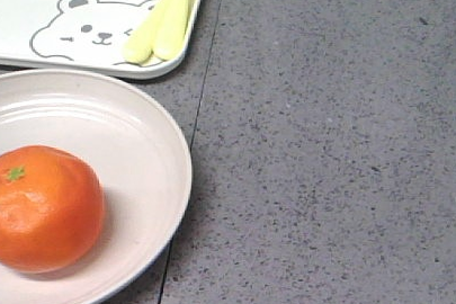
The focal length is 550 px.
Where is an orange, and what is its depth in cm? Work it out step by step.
Pixel: (36, 207)
Opposite edges: (36, 145), (36, 271)
Apparent size = 271 - 145 = 126 px
True size ≈ 6.9 cm
Distance from the camera = focal length · true size / apparent size = 550 · 6.9 / 126 = 30.1 cm
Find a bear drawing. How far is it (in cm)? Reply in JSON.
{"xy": [89, 33], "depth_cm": 45.4}
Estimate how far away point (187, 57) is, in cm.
43.8
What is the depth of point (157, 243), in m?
0.306
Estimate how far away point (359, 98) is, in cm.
40.5
